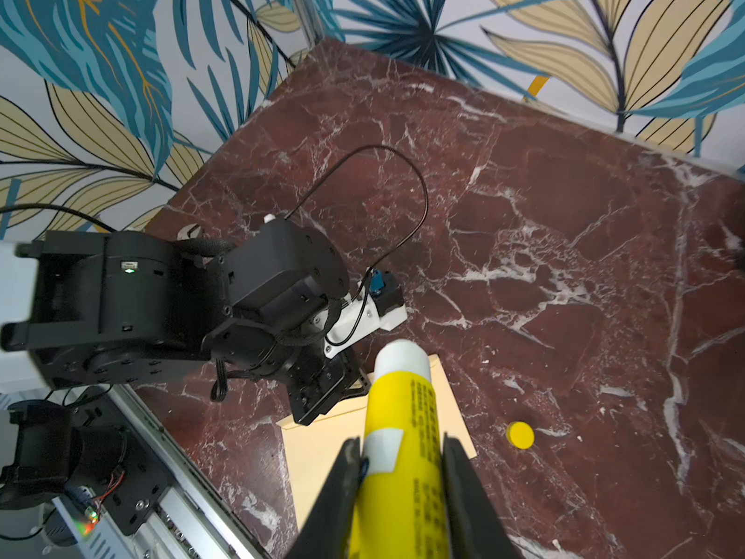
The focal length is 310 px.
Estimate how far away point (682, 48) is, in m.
0.397
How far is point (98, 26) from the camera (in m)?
0.455
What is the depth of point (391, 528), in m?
0.064
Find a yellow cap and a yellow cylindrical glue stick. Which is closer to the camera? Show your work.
Yellow cap: pixel (519, 433), depth ≈ 36.2 cm
Yellow cylindrical glue stick: pixel (402, 513), depth ≈ 6.8 cm
Depths: 6.8 < 36.2
Answer: yellow cylindrical glue stick
